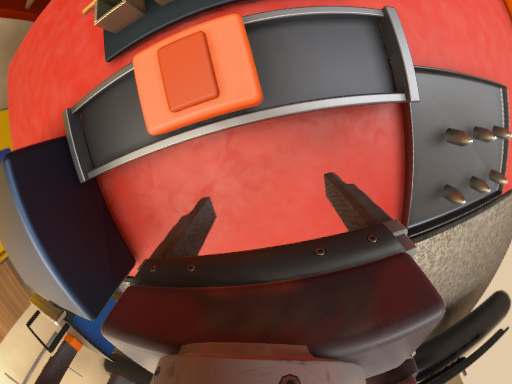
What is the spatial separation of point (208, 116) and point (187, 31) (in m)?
0.089

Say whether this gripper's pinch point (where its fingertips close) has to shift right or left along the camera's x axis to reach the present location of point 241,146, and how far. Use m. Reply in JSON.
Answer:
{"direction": "left", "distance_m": 0.031}

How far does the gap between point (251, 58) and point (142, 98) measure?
0.365 feet

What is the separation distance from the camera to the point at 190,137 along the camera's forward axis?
20.9 cm

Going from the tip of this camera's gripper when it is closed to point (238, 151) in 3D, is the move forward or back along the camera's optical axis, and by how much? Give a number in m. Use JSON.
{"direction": "forward", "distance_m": 0.073}

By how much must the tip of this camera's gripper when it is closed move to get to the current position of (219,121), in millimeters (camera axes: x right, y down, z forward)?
(-51, -81, 16)

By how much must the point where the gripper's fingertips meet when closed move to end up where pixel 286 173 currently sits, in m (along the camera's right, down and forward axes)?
(0.031, -0.030, 0.080)

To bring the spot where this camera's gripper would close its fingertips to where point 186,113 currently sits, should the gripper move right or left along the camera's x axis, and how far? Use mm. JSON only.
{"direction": "left", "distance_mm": 74}

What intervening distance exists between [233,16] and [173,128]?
0.122m

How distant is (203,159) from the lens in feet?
0.871

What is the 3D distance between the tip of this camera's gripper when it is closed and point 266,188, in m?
0.090

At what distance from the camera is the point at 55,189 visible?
0.614ft

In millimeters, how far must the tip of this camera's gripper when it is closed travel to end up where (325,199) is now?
128

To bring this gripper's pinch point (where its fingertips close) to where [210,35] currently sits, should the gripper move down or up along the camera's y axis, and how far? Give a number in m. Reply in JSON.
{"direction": "up", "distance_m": 0.143}

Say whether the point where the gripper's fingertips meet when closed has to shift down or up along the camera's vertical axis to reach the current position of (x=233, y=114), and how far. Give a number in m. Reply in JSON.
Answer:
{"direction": "up", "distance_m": 0.095}

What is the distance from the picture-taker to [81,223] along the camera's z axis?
0.231 m

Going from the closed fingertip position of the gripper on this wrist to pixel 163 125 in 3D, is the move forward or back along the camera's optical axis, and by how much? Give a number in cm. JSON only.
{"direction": "back", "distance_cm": 2.0}

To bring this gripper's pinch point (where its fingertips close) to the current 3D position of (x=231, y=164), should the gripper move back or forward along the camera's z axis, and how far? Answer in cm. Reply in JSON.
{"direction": "forward", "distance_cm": 8.0}

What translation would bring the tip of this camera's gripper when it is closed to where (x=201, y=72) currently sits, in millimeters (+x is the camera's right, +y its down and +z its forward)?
(-58, -106, -45)

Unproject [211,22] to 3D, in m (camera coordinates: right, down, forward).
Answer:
(-0.040, -0.153, 0.126)
